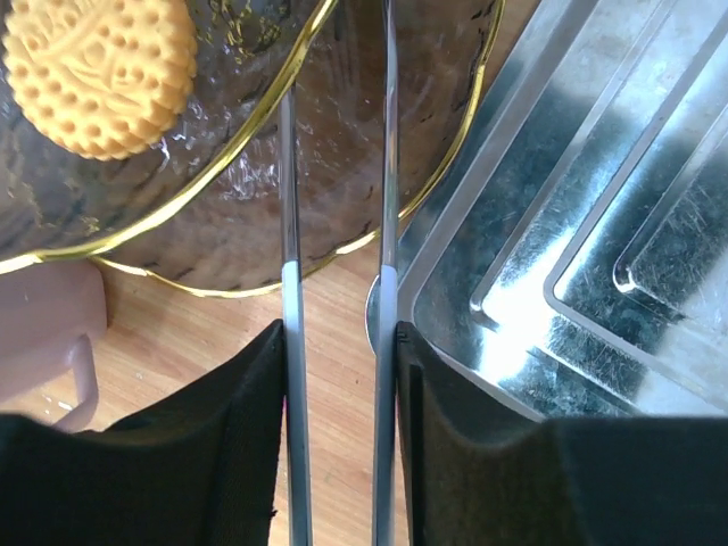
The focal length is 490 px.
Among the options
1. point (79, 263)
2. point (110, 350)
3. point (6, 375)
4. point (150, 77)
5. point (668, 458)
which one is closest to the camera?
point (668, 458)

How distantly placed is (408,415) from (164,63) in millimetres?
91

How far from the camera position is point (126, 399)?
0.269 m

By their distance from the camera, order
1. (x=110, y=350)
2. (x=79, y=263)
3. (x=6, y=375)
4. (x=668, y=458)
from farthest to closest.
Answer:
1. (x=110, y=350)
2. (x=79, y=263)
3. (x=6, y=375)
4. (x=668, y=458)

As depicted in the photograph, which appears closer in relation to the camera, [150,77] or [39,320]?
[150,77]

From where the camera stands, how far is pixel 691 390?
207mm

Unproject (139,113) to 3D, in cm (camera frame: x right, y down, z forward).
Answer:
(-5.0, -3.6, 10.9)

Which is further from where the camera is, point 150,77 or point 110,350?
point 110,350

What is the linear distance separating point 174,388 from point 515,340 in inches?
6.98

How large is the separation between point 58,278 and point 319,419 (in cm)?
14.0

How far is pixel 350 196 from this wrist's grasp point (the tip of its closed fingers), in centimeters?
7.6

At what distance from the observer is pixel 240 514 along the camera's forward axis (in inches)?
3.31

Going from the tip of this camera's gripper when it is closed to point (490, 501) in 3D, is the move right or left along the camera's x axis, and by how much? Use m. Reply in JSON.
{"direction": "right", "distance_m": 0.019}

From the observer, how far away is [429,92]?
187 mm

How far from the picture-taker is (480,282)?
219 millimetres

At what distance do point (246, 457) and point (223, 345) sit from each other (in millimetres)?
173

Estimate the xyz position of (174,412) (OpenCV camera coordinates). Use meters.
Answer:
(-0.031, 0.023, 0.080)

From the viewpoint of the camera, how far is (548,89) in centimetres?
20.3

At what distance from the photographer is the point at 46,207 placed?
113mm

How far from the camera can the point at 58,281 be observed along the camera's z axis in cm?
22.4

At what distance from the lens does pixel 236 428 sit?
0.080 meters

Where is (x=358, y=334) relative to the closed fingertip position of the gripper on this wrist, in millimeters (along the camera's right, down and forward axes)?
(3, 11, 87)

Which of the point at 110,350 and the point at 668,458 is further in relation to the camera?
the point at 110,350

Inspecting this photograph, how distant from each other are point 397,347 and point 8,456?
0.315ft

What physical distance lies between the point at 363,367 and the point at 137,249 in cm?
11.7

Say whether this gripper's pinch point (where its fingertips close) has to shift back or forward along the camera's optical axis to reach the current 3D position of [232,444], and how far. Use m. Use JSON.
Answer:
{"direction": "back", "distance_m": 0.071}

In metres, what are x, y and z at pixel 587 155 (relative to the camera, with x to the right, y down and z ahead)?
(0.094, -0.049, 0.204)
